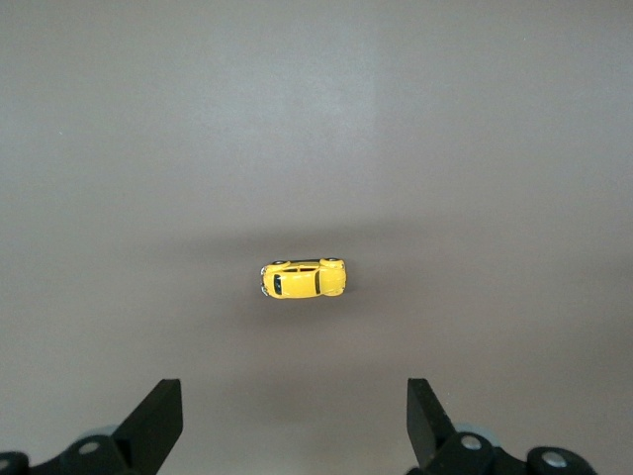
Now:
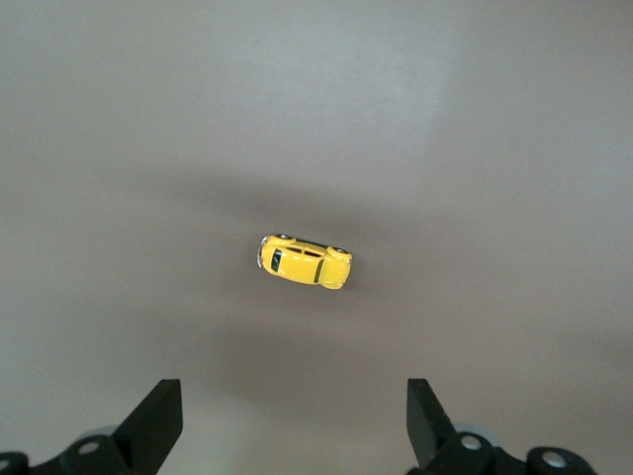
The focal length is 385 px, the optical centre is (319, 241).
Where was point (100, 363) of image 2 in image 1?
hidden
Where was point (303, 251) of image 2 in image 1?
[298, 270]
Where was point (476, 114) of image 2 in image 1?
[410, 106]
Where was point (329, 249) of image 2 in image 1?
[322, 261]
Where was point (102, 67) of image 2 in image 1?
[84, 166]
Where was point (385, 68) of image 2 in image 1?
[320, 93]
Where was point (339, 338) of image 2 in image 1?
[357, 339]
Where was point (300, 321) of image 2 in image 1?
[316, 334]
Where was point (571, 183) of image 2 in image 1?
[514, 139]
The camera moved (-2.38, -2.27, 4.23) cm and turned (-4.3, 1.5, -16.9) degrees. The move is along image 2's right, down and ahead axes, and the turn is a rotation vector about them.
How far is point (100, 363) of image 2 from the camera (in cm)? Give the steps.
In image 1: hidden, so can't triangulate
Depth by eye ≈ 50.8 cm
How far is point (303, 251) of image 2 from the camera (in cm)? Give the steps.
In image 1: (298, 270)
Lens distortion: small
Without the rotation = (298, 270) rotated by (4.3, -1.5, 16.9) degrees = (285, 233)
Shift in x = 285 - 303 = -18 px
Pixels from centre = 285 - 319 = -34 px
Depth = (focal length · move right - pixels from centre · move ahead) / shift = (385 · (-2.38) - (-34) · 4.23) / (-18) = (-916.3 - (-143.82)) / (-18) = -772.48 / (-18) = 42.9 cm
